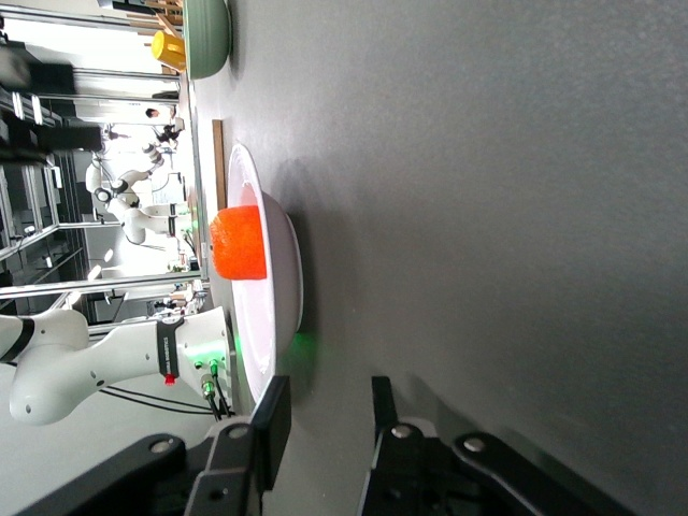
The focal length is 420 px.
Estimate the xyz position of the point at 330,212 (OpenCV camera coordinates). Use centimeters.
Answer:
(-1.0, -2.8, 24.7)

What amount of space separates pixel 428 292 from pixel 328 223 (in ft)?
0.366

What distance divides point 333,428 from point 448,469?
0.178 meters

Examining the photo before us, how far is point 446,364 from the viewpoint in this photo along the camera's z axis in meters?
0.148

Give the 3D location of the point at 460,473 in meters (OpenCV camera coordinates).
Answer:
(0.029, 0.054, 0.105)

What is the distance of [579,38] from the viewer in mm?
89

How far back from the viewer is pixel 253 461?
0.349 feet

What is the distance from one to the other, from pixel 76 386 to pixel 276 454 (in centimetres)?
81.0

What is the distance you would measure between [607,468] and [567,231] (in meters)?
0.054

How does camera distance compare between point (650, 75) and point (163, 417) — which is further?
point (163, 417)

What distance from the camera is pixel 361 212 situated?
20.5 centimetres

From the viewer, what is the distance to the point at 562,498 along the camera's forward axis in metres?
0.088

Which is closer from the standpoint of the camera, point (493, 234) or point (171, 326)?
point (493, 234)

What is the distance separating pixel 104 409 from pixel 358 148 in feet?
3.189

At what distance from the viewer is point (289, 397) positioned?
168 mm

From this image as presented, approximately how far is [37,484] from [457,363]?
1022 mm

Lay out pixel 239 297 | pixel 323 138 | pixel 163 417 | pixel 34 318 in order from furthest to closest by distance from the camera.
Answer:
pixel 163 417
pixel 34 318
pixel 239 297
pixel 323 138

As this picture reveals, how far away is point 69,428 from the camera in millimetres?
873

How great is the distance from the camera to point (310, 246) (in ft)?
0.949

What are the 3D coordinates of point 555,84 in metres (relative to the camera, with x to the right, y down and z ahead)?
(0.048, -0.041, 0.096)

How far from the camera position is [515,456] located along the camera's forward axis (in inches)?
4.09

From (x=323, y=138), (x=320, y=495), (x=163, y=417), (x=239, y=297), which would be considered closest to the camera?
(x=323, y=138)
